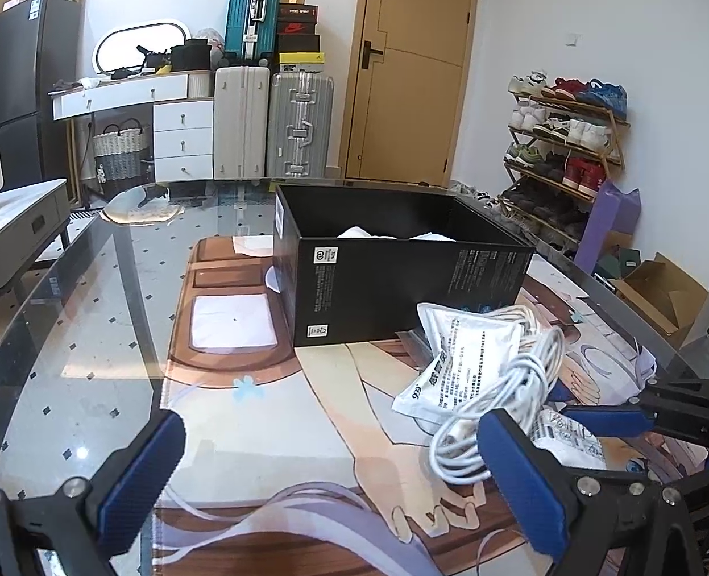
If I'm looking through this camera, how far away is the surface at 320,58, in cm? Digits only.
168.5
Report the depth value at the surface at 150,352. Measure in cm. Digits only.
19.2
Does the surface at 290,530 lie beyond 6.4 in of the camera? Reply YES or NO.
NO
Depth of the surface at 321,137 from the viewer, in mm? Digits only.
1830
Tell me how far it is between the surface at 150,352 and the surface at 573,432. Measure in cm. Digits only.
24.9
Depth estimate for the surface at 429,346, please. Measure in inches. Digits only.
8.9
